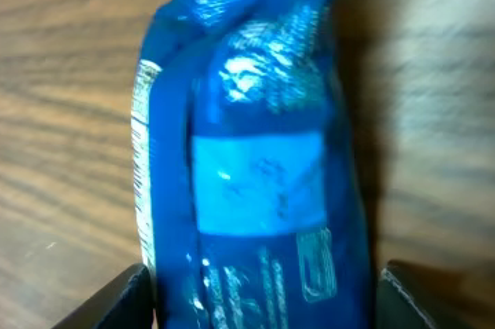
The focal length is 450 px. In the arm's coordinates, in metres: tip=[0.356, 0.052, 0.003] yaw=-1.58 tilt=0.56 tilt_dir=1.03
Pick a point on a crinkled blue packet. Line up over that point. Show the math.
Crinkled blue packet: pixel (253, 230)
Spot straight below the gripper: (260, 289)
Gap right in the picture ≈ 0.005 m
Gap up in the picture ≈ 0.019 m
Picture right, in the arm's axes = (cos(yaw), sin(yaw)) = (cos(-1.58), sin(-1.58)) = (-0.009, -1.000)
Picture up, in the arm's axes = (-sin(yaw), cos(yaw)) = (1.000, -0.009)
Move = gap right × picture right + gap up × picture up = 0.005 × (-0.009, -1.000) + 0.019 × (1.000, -0.009) = (0.019, -0.005) m
Goal = tip + move = (0.356, 0.052) + (0.019, -0.005) = (0.375, 0.047) m
Distance to move = √(0.019² + (-0.005)²) = 0.01965 m
Lined up already (within 0.02 m)? 0.01965 < 0.02, so yes
